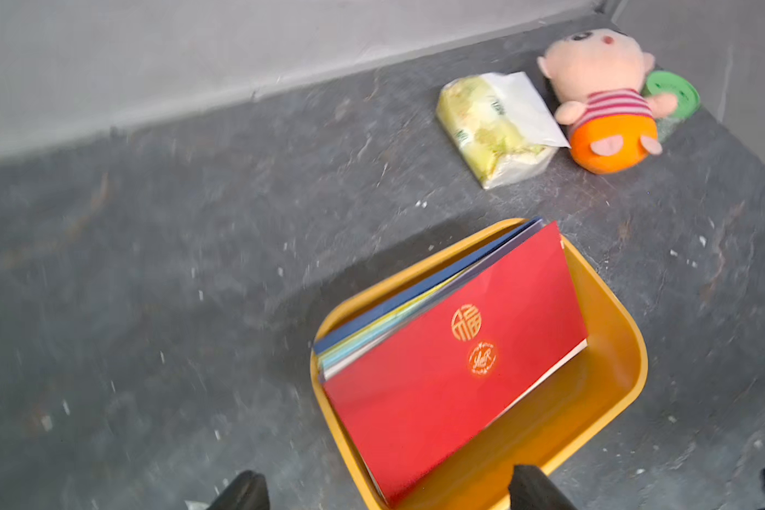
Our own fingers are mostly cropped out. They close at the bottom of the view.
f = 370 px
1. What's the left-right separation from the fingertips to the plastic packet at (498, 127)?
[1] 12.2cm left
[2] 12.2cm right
2
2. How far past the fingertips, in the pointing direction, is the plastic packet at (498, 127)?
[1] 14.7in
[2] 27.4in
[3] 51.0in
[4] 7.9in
1
